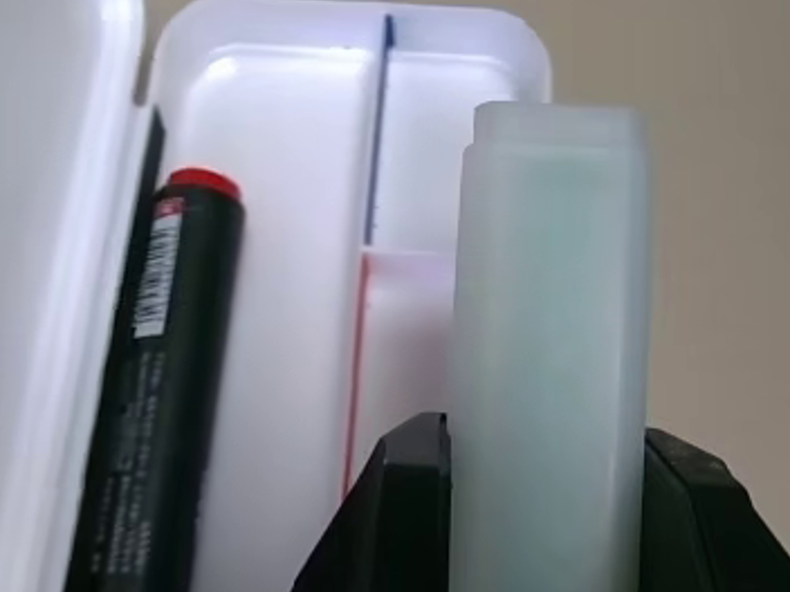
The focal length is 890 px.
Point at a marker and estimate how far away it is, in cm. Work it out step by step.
Position in the image: (167, 350)
Endpoints: (86, 492), (199, 508)
Size in pixels = √((199 - 86)² + (508 - 492)²) = 114 px
Physical size ≈ 2.1 cm
Distance = focal length · physical size / size in pixels = 890 · 2.1 / 114 = 16.4 cm
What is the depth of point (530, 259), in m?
0.119
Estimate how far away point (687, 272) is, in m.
0.194
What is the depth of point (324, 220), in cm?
19.5
